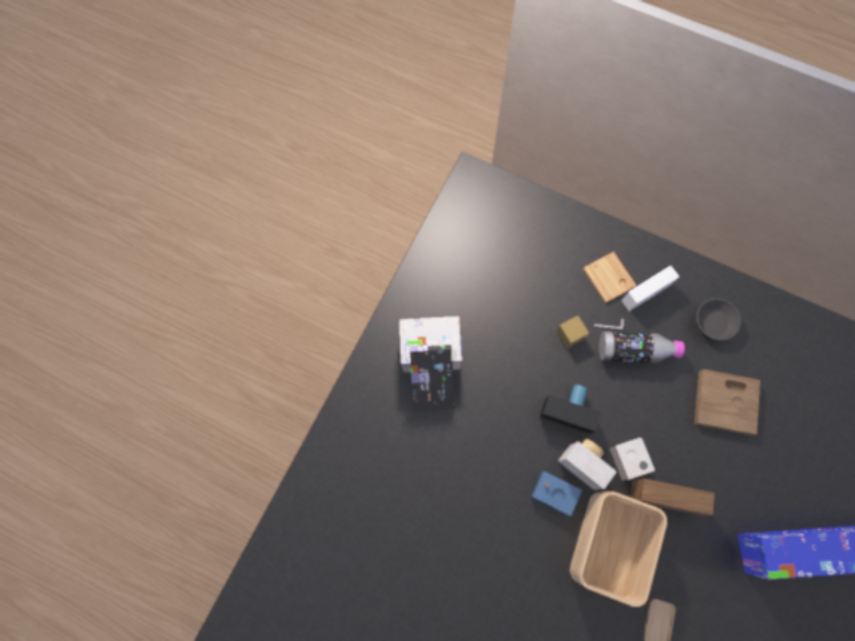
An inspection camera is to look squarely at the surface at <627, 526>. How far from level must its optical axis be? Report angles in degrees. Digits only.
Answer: 90
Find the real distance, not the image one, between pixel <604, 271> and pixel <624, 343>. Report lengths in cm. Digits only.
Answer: 17
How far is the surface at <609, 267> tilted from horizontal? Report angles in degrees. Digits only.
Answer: 0
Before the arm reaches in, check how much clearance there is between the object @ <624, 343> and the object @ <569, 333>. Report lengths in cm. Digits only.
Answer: 3
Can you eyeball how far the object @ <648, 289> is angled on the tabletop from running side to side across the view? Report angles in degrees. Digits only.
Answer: 32
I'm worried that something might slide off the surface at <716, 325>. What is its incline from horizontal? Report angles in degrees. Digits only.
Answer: 0
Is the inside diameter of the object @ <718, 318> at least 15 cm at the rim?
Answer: no
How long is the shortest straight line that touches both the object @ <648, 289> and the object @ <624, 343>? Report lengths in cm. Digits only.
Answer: 5
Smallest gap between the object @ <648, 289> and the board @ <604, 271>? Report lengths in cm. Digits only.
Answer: 1
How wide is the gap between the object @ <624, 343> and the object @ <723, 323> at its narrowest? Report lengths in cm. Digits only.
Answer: 5
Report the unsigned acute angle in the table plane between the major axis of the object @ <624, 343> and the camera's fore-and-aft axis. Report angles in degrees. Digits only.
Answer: 82
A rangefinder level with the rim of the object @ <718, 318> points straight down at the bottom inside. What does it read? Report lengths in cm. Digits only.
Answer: 2
